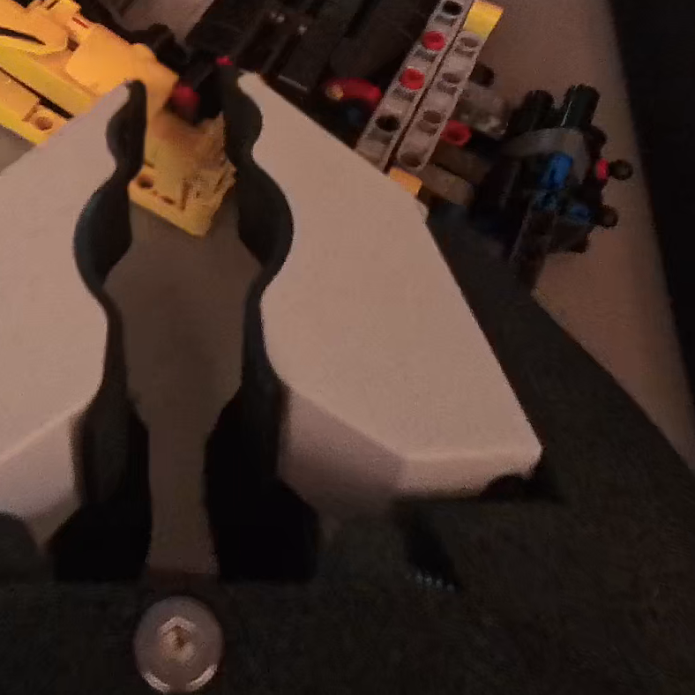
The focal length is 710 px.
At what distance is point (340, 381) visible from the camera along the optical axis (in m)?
0.078

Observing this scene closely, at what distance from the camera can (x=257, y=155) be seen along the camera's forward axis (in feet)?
0.343

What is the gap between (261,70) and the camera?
0.475 feet

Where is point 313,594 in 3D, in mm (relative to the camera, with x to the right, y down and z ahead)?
(-4, 17, 60)

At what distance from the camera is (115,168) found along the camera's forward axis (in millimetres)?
96

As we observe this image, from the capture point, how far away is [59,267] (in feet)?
0.270

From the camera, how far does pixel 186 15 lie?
15.2 centimetres

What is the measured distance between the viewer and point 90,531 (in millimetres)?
157

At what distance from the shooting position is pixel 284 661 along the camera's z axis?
57 mm

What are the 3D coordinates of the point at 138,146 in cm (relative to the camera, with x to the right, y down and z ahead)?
(-3.6, -3.4, 11.4)

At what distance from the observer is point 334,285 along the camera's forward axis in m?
0.088

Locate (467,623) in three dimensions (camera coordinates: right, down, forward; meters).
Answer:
(0.007, 0.018, 0.061)
